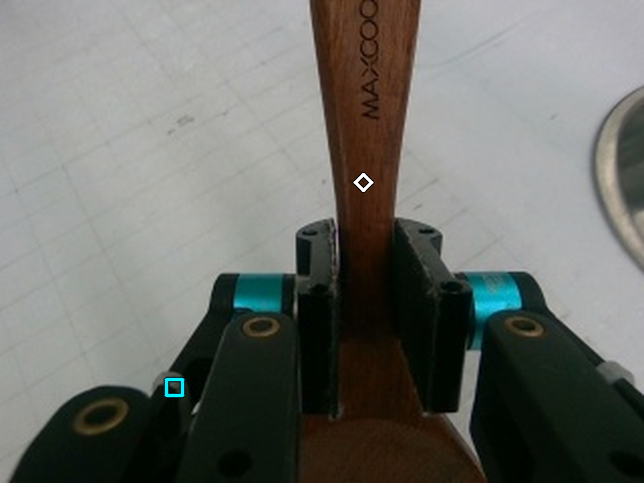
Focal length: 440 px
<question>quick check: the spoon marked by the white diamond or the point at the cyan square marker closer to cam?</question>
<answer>The point at the cyan square marker is in front.</answer>
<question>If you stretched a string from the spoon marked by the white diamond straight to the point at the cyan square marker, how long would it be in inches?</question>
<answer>About 2 inches, straight-line.</answer>
